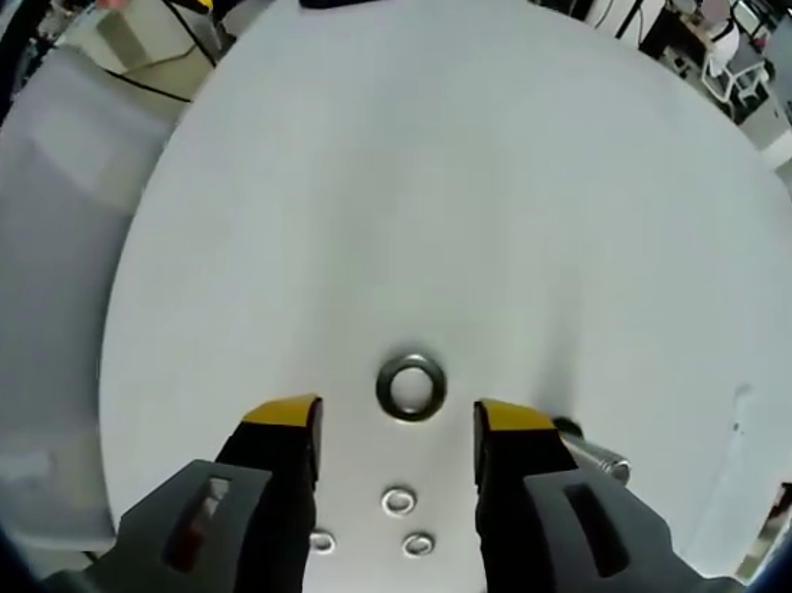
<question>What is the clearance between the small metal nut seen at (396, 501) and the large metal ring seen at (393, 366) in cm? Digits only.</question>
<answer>4</answer>
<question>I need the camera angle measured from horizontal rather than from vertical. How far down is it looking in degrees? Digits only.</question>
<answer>80</answer>
